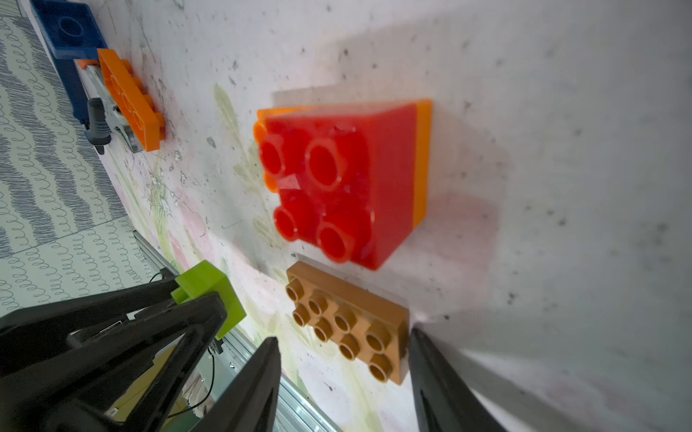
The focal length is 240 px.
Operator: I'd like to know the distance between the spot at x=307, y=246 and the spot at x=564, y=354. Measure in mm.
Robot: 97 mm
Operator: At what distance from the camera does the spot at x=320, y=312 appear in mm?
Robot: 110 mm
Operator: Please tell me the depth of the spot at x=368, y=302 as seen from the camera. Measure in mm.
Robot: 99 mm
Operator: Let me know the depth of the spot at x=59, y=255. Measure in mm.
Robot: 484 mm
Operator: Depth reading at the spot at x=307, y=246 in mm?
Robot: 121 mm
Operator: how far is the spot at x=59, y=255 from the spot at x=368, y=302 in real life
Measure in mm.
Robot: 696 mm
Operator: How much distance separates the camera from the spot at x=123, y=108 in mm?
Robot: 190 mm
Operator: Can you tell how far the spot at x=235, y=391 is from the camera in mm?
Robot: 67 mm
